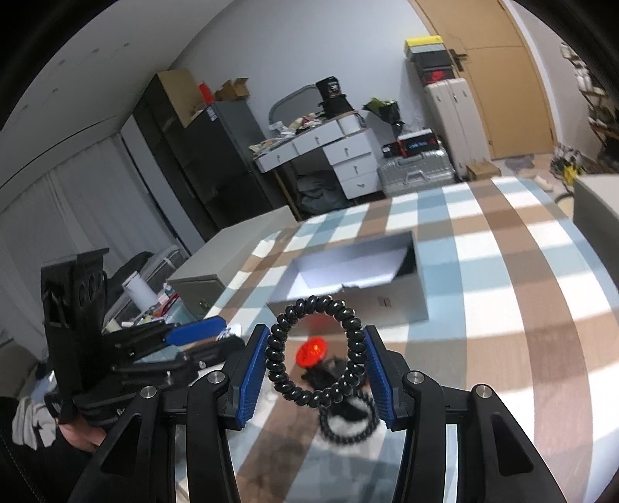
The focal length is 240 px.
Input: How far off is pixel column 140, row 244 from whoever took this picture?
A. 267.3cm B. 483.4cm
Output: A
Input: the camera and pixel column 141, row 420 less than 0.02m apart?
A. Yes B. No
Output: B
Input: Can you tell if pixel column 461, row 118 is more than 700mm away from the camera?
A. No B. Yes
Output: B
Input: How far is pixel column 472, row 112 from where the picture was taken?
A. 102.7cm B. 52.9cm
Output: A
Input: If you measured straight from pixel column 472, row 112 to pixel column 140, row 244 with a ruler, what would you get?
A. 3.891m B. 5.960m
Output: A
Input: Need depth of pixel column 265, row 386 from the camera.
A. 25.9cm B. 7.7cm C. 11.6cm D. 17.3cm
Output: A
